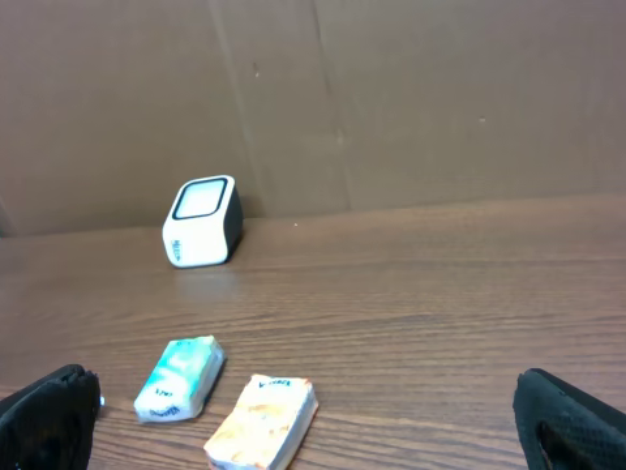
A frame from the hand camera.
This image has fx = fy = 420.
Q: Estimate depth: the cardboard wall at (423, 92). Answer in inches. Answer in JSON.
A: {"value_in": 21.5}
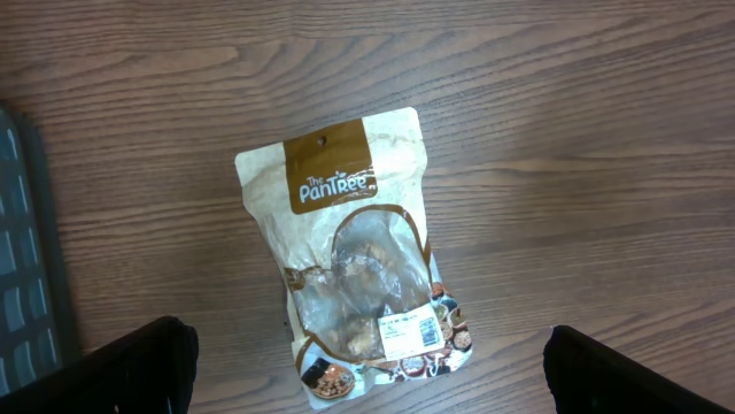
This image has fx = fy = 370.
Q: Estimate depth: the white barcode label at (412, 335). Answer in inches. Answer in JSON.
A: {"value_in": 11.9}
